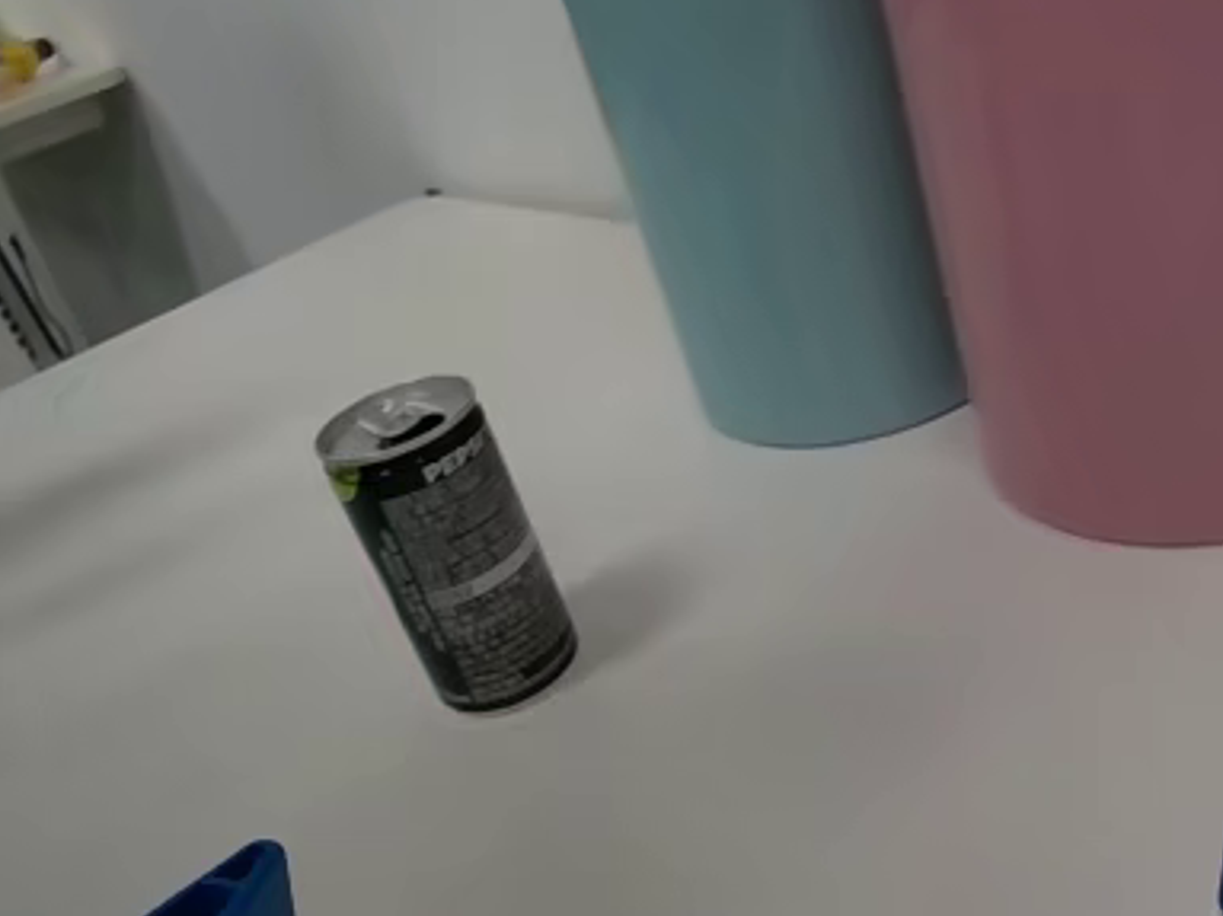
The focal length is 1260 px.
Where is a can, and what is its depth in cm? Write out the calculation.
Position in the image: (429, 489)
Endpoints: (382, 389), (515, 703)
Span in the image = √((515 − 382)² + (703 − 389)²) = 341 px
Real span ≈ 11.2 cm
Depth = focal length × real span / span in the image = 1260 × 11.2 / 341 = 41.4 cm
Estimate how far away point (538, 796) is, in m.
0.384
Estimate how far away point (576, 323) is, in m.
0.718
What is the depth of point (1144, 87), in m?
0.329
